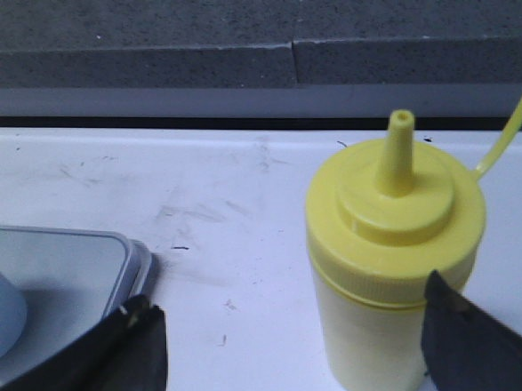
Check whether the end effector's approach axis comes within 2 cm of the yellow seasoning bottle near (x=396, y=211).
(1) Yes
(2) No
Answer: (2)
How far forward along the approach axis does the yellow seasoning bottle near (x=396, y=211) sit relative to the gripper's fingertips?
Answer: 2.8 cm.
